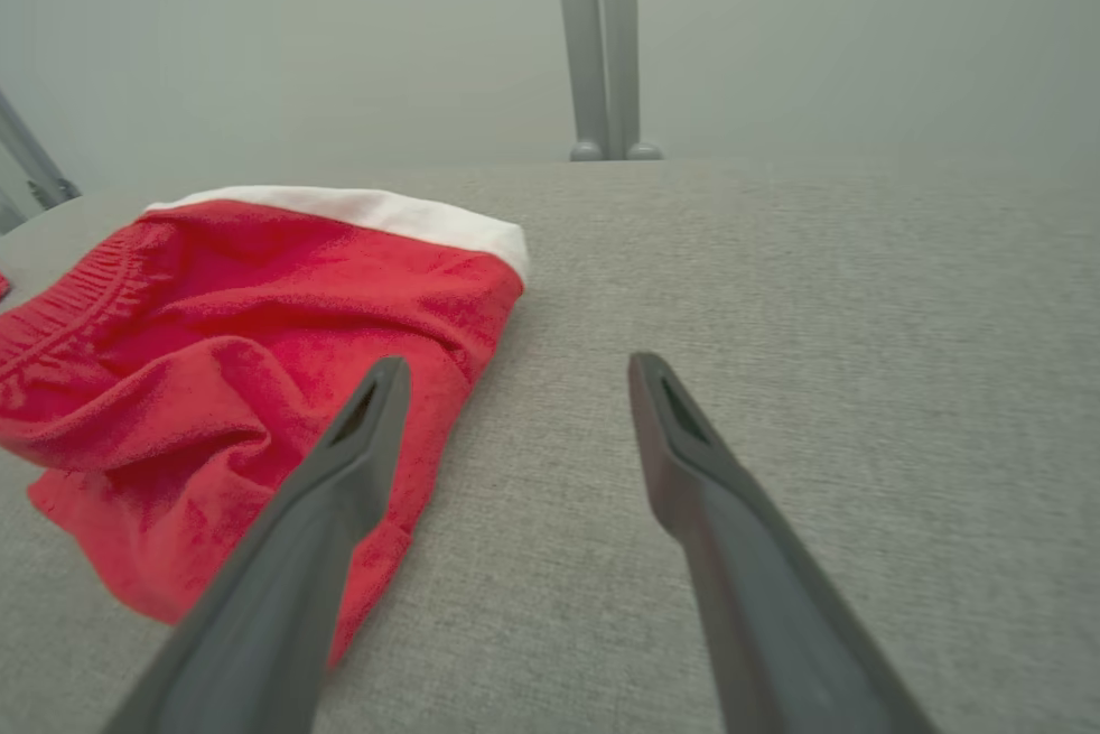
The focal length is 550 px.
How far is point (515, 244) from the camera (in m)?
0.224
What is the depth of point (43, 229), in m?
0.477
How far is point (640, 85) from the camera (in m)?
0.588
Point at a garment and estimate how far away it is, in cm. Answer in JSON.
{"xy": [165, 377], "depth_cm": 16.1}
